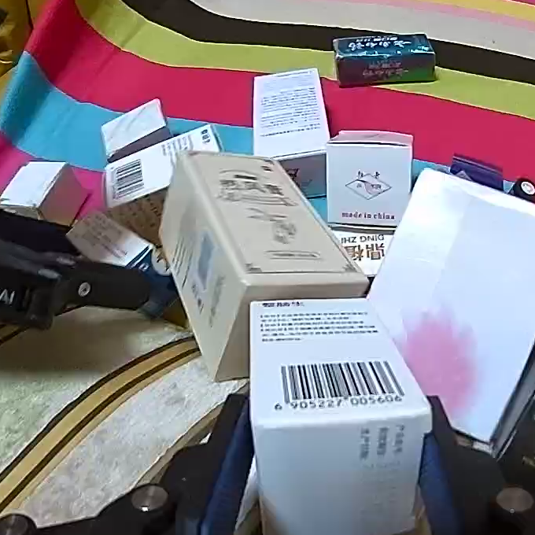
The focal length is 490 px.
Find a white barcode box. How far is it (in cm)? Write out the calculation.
Position in the image: (339, 412)
Edge pixels: (251, 425), (430, 418)
Size in the image = √((430 - 251)² + (425 - 418)²) = 179 px
Real size ≈ 3.7 cm
Depth = focal length × real size / size in the image = 490 × 3.7 / 179 = 10.1 cm
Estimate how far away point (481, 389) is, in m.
0.163
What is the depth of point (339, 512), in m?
0.104
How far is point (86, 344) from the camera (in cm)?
18.0
